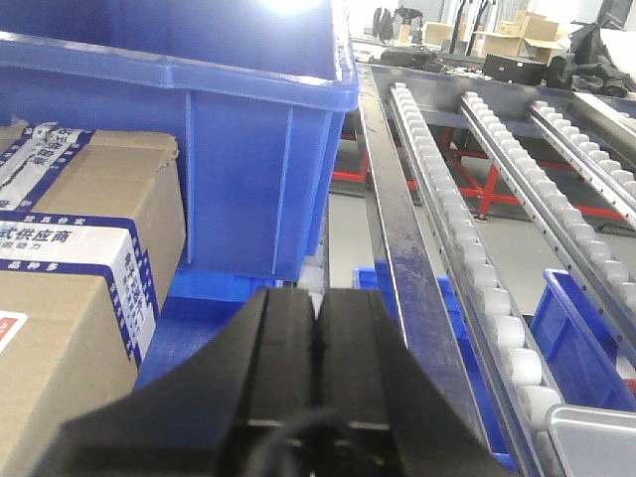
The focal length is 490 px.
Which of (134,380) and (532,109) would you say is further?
(532,109)

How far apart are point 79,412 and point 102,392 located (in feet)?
0.077

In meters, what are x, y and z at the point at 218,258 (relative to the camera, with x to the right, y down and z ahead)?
(-0.070, 0.033, 0.388)

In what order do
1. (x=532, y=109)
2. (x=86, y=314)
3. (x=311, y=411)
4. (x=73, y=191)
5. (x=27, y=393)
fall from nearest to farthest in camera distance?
(x=311, y=411) < (x=27, y=393) < (x=86, y=314) < (x=73, y=191) < (x=532, y=109)

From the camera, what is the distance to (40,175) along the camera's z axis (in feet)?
0.950

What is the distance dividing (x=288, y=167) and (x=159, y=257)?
104 millimetres

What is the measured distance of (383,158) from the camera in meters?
0.608

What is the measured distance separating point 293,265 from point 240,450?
0.316m

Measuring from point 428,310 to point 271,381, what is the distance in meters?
0.296

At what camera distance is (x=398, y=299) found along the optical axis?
373mm

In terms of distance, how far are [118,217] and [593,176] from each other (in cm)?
73.1

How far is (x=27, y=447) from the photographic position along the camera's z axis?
18.0 cm

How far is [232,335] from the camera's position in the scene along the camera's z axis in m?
0.094

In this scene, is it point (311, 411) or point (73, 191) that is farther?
point (73, 191)

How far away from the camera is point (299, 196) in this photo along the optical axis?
0.350 meters

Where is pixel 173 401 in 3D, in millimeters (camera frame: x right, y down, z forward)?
(-19, 26, 69)

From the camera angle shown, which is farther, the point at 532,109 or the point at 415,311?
the point at 532,109

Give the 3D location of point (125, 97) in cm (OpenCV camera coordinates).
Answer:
(-11.4, -7.5, 31.2)

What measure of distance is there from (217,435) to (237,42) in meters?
0.703

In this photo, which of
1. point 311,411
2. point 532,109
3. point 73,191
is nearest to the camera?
point 311,411

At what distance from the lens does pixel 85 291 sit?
0.748ft

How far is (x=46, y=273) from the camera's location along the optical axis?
0.772ft

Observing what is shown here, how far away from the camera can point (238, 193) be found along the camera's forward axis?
35.3 cm
